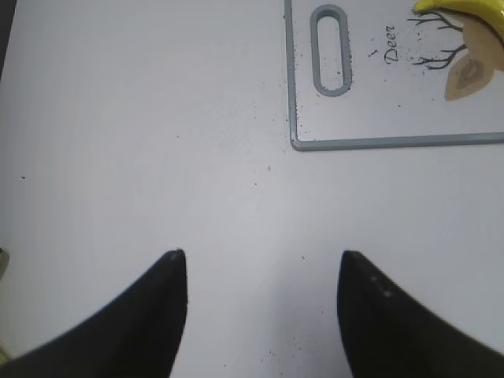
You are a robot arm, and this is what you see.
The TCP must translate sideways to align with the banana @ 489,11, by 23.4 centimeters right.
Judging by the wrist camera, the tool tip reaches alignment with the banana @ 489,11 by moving up.
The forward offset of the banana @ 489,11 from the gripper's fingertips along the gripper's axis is 32.8 centimeters.
